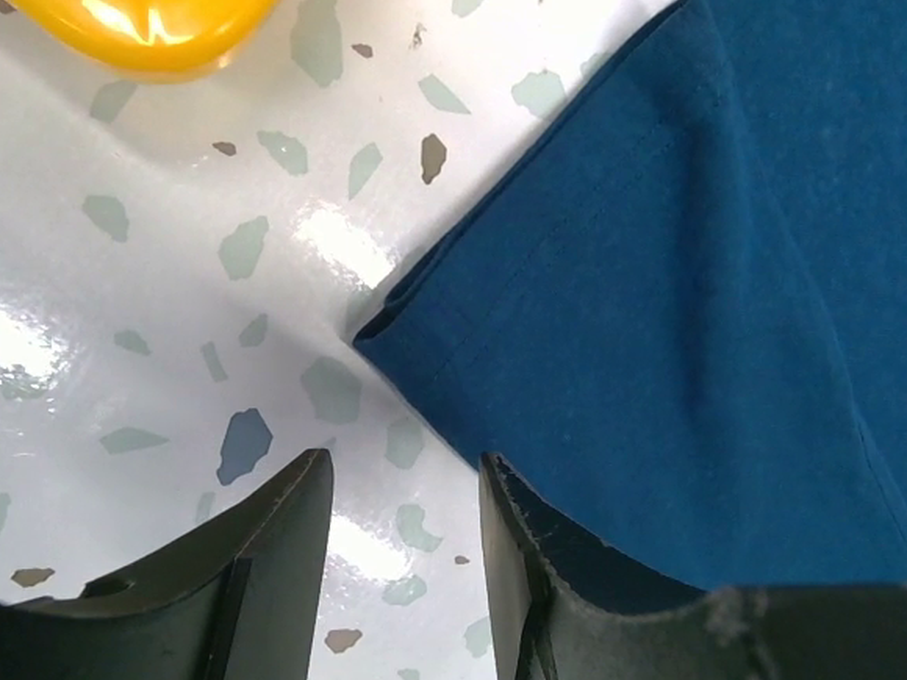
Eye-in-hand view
> Measure the gap from the fingertips to the navy cloth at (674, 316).
about 10.5 centimetres
> Measure the gap from the fingertips to the yellow tray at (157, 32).
about 10.0 centimetres
